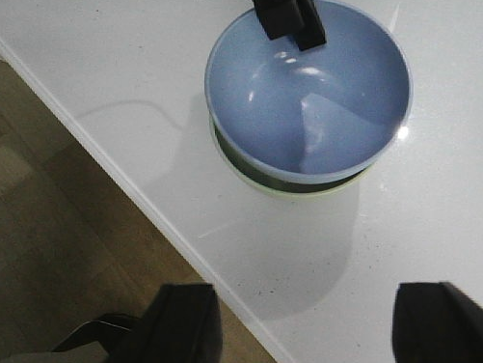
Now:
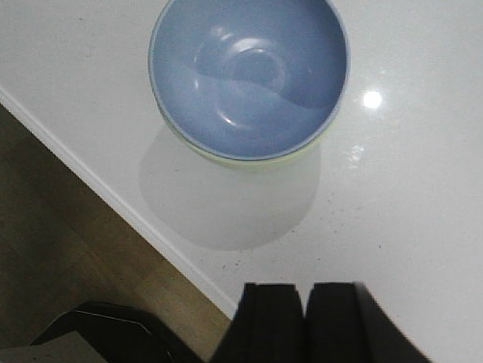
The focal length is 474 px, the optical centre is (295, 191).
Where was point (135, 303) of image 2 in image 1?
hidden
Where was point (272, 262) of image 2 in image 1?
[306, 292]
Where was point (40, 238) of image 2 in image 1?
[69, 247]
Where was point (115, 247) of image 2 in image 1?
[140, 260]
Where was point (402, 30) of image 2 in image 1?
[444, 74]
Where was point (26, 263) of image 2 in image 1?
[54, 269]
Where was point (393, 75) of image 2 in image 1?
[434, 117]
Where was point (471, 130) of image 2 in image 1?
out of view
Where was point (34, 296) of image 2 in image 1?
[58, 303]
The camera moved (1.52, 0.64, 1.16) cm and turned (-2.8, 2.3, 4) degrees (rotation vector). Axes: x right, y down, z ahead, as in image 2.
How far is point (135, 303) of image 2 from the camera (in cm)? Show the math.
Same point in image 1: hidden, so can't triangulate
Depth by eye ≈ 103.1 cm
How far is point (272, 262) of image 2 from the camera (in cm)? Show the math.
Same point in image 1: (306, 292)
Lens distortion: small
With the camera's turn undone = (306, 292) rotated by (2.8, -2.3, -4) degrees = (293, 268)
Parallax in x = 293 − 272 = 21 px
Pixels from centre = 293 − 295 = -2 px
Depth = (focal length × move right − pixels from centre × move ahead) / parallax = (474 × 1.52 − (-2) × 1.16) / 21 = (720.48 − (-2.32)) / 21 = 722.8 / 21 = 34.4 cm
